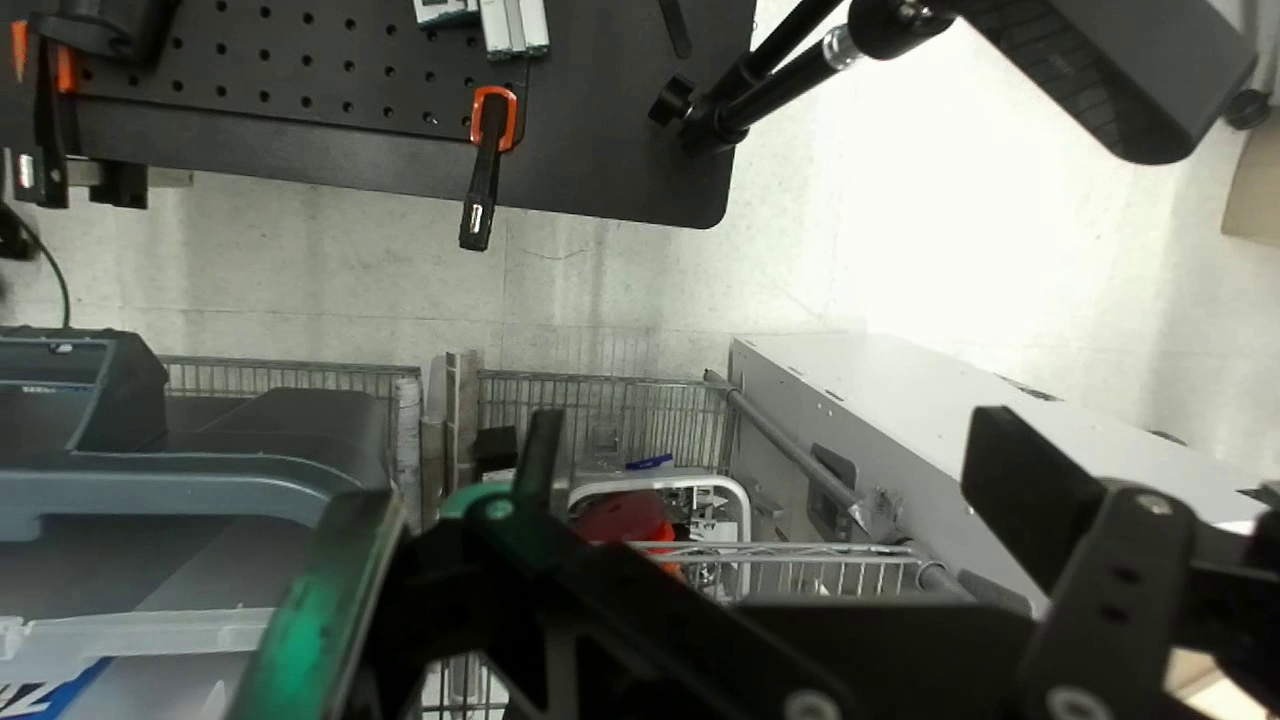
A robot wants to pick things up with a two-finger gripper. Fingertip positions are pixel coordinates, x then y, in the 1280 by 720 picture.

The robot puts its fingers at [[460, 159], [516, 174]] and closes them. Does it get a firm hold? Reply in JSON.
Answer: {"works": true}

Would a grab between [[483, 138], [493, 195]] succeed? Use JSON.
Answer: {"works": false, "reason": "too_narrow"}

